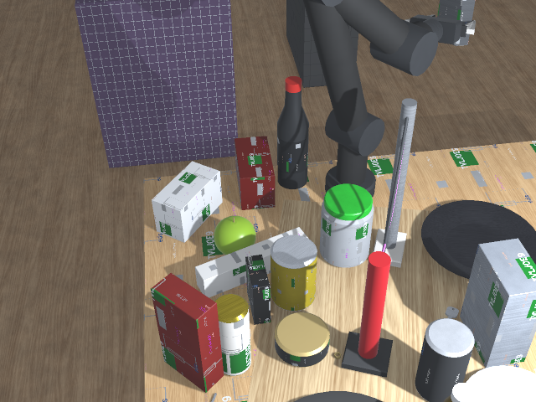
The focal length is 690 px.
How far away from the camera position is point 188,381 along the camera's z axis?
104.2 cm

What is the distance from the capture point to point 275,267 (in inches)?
42.85

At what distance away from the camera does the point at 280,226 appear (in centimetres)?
129.3

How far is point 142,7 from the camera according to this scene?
2.244m

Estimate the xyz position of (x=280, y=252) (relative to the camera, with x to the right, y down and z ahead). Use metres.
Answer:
(0.019, 0.081, 1.088)

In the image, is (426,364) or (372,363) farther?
(372,363)

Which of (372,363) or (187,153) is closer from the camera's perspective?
(372,363)

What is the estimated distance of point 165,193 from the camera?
4.091ft

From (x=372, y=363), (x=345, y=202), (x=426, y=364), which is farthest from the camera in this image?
(x=345, y=202)

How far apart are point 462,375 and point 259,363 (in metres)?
0.301

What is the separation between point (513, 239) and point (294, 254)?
0.328 metres

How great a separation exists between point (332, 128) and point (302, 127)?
0.192 ft

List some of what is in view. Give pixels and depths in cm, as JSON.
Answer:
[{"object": "box", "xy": [501, 302], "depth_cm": 96.8}]

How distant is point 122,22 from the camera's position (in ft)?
7.437

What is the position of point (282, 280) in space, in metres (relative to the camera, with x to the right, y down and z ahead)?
(0.023, 0.125, 1.092)

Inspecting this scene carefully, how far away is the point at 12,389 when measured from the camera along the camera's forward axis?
191.7 centimetres

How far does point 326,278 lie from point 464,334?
302 mm

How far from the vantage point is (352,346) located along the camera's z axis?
1.067 meters
